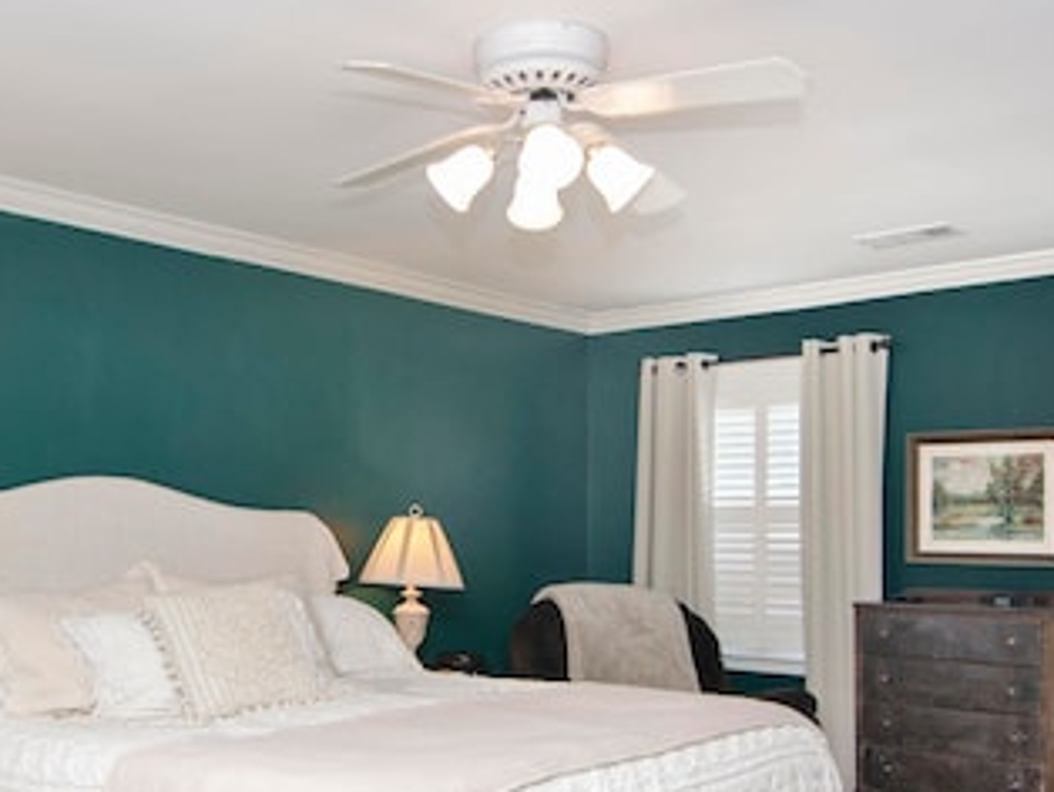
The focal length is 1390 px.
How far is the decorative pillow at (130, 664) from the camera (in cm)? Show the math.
Edges: (106, 610), (141, 719)
Actual size ≈ 31.4 cm
Size in the image = sqrt((141 - 106)^2 + (719 - 610)^2) = 114 px
Distance from the camera = focal length * actual size / size in the image = 1390 * 31.4 / 114 = 382.9 cm
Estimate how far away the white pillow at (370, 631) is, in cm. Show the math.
Edges: (308, 601), (421, 668)
Actual size ≈ 46.0 cm
Size in the image = sqrt((421 - 308)^2 + (668 - 601)^2) = 131 px
Distance from the camera = focal length * actual size / size in the image = 1390 * 46.0 / 131 = 488.1 cm
